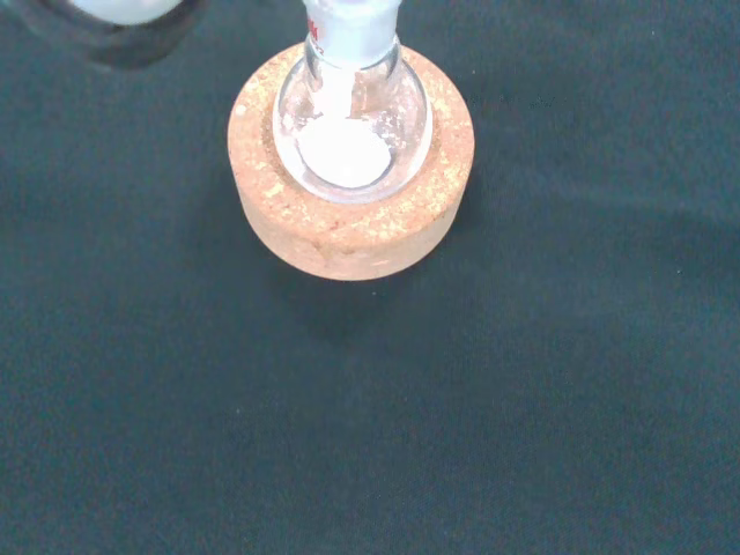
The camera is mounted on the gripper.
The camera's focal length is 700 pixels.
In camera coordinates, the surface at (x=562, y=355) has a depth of 23.2 cm.
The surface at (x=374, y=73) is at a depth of 19.0 cm.
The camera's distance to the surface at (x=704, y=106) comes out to 27.2 cm.
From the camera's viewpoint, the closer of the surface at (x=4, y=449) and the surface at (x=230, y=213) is the surface at (x=4, y=449).
